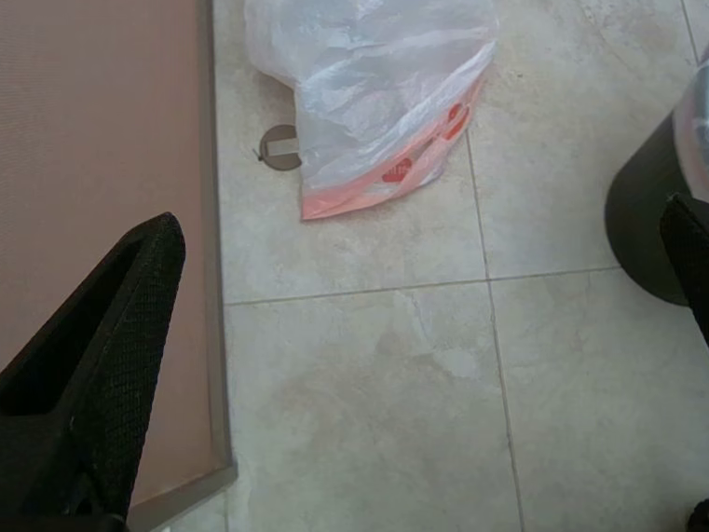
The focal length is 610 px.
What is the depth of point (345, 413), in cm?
64.1
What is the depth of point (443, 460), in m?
0.634
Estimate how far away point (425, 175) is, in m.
0.697
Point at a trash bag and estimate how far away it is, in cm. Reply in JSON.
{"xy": [371, 20], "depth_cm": 62.0}
